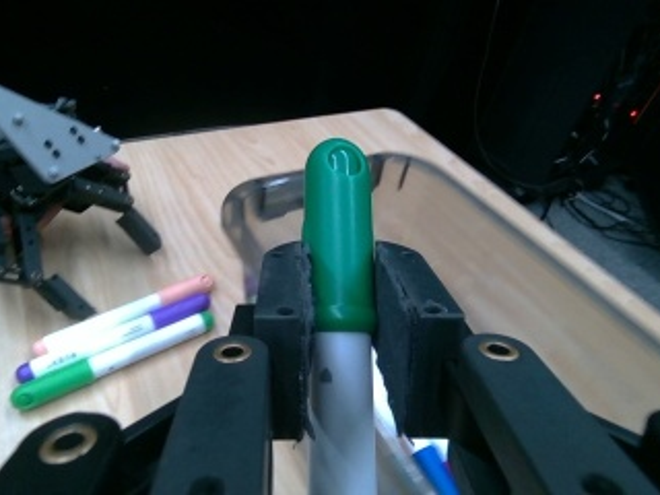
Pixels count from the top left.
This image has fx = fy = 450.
Comparing the green-capped marker at (x=339, y=248) and the spot at (x=652, y=232), the more distant object is the spot at (x=652, y=232).
Along the camera's viewing axis, the spot at (x=170, y=384) is 1 ft out.
Seen from the camera, the spot at (x=658, y=236) lies at a depth of 5 ft.
In this image, the depth of the spot at (x=574, y=36) is roughly 5 ft.
Measured from the camera, the spot at (x=646, y=114) is 6 ft away.
